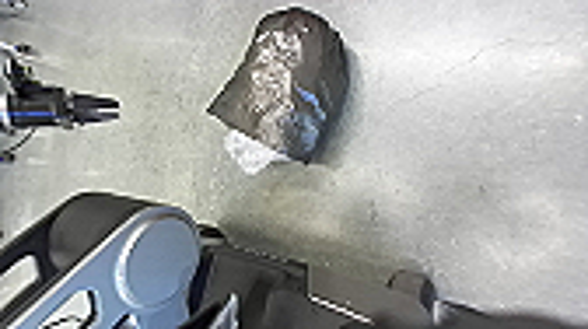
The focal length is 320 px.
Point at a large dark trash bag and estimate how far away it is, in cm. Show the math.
Position in the image: (278, 103)
Opposite edges: (245, 54), (339, 109)
Apparent span = √((339 - 245)² + (109 - 54)²) = 109 px
Actual span ≈ 24.1 cm
Distance = focal length × actual span / apparent span = 320 × 24.1 / 109 = 70.8 cm
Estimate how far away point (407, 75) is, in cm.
70.0
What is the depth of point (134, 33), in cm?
130.7
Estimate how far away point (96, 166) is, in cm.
140.7
